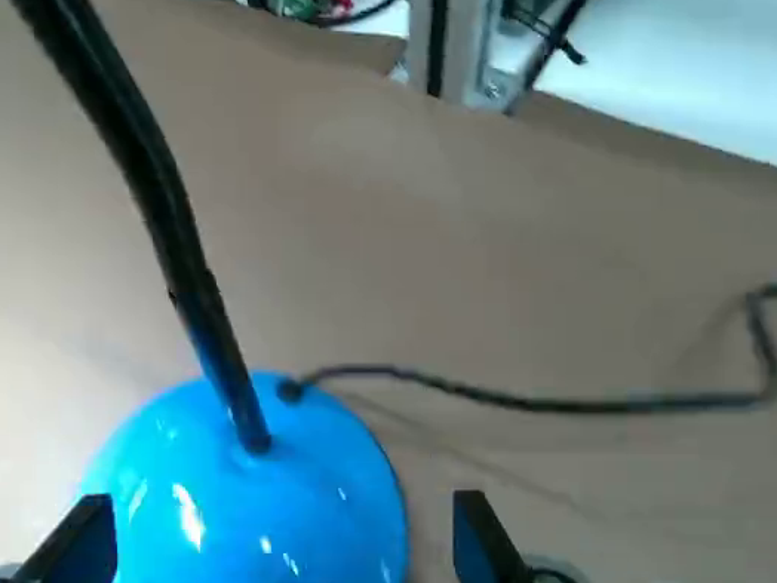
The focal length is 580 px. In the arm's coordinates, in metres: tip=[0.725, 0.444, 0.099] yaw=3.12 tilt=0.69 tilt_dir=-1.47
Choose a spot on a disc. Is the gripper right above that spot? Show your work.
Disc: pixel (252, 512)
Where the gripper would land: (318, 542)
Offset right in the image ~ -0.024 m
Offset up in the image ~ 0.009 m
Image right, in the arm's axes = (cos(yaw), sin(yaw)) = (cos(3.12), sin(3.12)) = (-1.000, 0.022)
Image up, in the arm's axes = (-sin(yaw), cos(yaw)) = (-0.022, -1.000)
Move = offset right * image right + offset up * image up = -0.024 * (-1.000, 0.022) + 0.009 * (-0.022, -1.000) = (0.024, -0.010) m
New position = tip + move = (0.725, 0.444) + (0.024, -0.010) = (0.749, 0.434) m
Length of the move = sqrt(0.024**2 + (-0.010)**2) = 0.026 m
Lined up (within 0.02 m)? 0.026 >= 0.02, so no
